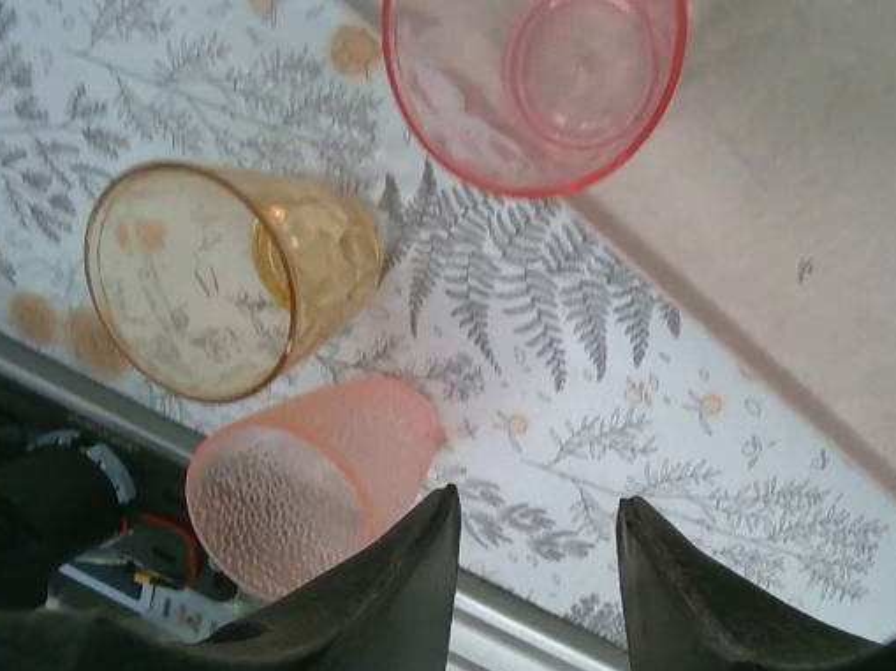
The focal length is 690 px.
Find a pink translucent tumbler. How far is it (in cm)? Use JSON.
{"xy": [301, 483], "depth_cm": 24.4}
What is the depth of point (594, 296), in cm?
29.8
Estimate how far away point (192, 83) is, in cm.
30.4
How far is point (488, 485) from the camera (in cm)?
34.2
